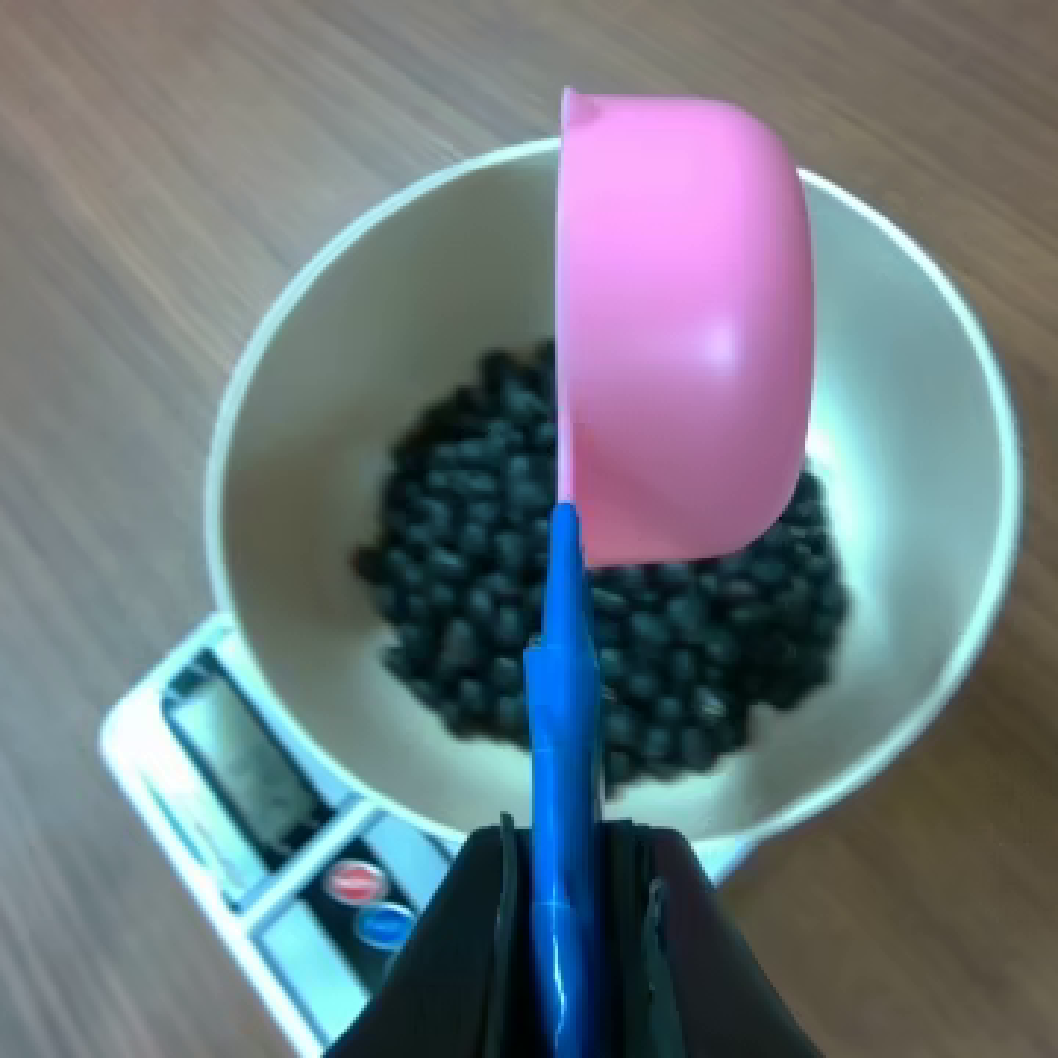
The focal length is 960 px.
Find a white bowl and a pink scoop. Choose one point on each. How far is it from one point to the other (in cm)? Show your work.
White bowl: at (421, 292), depth ~ 24.7 cm
Pink scoop: at (683, 218), depth ~ 12.5 cm
Offset across the image ~ 5.9 cm
Depth offset = 24.7 - 12.5 = 12.2 cm
Straight-line distance = sqrt(offset across the image**2 + depth offset**2) = sqrt(5.9**2 + 12.2**2) = 13.6 cm
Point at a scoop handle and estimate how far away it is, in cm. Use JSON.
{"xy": [556, 662], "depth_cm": 9.0}
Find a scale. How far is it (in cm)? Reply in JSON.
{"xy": [310, 871], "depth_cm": 25.5}
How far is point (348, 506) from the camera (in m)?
0.249
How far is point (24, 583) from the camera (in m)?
0.320
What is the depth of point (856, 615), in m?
0.236
